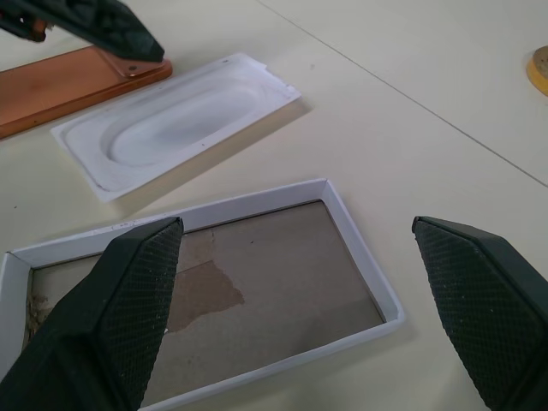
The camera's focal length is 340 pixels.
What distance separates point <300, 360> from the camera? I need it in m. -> 0.146 m
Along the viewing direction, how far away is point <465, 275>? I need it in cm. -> 7.6 cm
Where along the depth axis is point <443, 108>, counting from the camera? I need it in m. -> 0.271 m
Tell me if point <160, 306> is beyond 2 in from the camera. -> Yes
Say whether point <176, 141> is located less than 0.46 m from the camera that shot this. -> Yes
